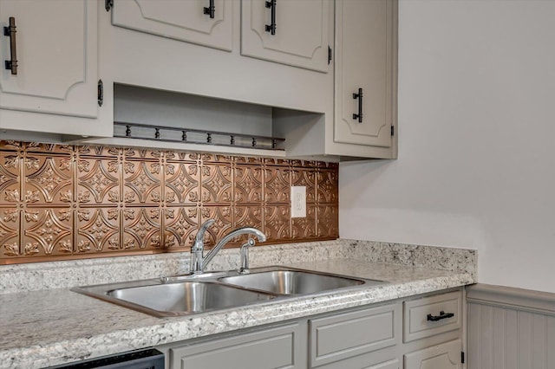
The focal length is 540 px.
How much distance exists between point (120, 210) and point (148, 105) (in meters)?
0.41

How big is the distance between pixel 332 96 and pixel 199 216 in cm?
73

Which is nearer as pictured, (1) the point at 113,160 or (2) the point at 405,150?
(1) the point at 113,160

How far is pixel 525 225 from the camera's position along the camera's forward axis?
2.03 m

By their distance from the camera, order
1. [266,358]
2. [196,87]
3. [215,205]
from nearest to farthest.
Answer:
[266,358] < [196,87] < [215,205]

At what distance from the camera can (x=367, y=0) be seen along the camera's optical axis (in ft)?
7.72

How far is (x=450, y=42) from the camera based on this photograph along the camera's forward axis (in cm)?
230

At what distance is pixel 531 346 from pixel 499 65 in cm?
109

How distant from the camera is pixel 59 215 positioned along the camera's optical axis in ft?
5.74

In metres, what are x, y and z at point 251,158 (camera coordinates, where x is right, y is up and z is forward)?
(-0.11, 0.11, 2.31)

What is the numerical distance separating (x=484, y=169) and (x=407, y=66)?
2.00 ft

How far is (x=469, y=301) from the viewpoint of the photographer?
2.20 m

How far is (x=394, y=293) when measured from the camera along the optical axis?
6.09 ft

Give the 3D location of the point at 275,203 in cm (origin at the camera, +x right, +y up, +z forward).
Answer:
(-1, -8, 241)

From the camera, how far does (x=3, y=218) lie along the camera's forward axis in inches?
64.7

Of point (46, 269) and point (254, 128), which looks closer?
point (46, 269)

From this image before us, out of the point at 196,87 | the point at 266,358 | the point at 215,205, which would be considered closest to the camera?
the point at 266,358

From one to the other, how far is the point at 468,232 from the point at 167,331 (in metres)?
1.42

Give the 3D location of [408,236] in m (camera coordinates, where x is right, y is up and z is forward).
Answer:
(0.59, -0.23, 2.40)

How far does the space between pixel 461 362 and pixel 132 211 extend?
1.45 m

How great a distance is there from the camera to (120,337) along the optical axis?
3.88 feet

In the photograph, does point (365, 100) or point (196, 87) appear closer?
point (196, 87)

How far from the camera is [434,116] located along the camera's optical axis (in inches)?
92.1
